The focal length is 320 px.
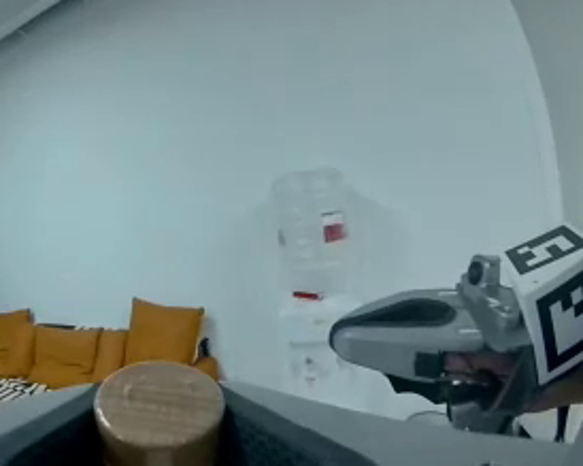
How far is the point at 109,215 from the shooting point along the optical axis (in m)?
1.62

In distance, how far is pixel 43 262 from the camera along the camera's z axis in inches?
66.03

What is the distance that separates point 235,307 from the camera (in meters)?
1.61

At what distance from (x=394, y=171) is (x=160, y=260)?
1.24 meters

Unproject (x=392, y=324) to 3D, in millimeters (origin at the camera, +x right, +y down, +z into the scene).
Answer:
(82, 70, 265)

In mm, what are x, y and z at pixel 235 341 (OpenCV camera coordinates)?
(-266, 567, 1627)

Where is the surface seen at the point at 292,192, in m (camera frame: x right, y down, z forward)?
(0.007, -0.156, 1.283)

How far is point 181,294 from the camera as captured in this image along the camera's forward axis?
1.63m

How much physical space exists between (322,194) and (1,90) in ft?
8.12

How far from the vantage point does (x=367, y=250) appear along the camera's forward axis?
1.55 meters

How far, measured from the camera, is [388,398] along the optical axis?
5.225 ft

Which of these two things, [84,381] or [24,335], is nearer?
[84,381]

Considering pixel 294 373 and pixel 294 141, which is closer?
pixel 294 373

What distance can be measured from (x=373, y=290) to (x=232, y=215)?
2.456ft

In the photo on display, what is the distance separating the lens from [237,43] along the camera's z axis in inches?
59.95

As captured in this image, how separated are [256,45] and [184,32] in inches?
16.72

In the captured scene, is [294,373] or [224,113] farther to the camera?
[224,113]

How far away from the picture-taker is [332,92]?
1.52m

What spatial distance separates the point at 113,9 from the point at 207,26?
68.7 centimetres

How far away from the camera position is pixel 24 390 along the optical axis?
1.26 metres

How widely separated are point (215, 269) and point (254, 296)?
23.9 cm
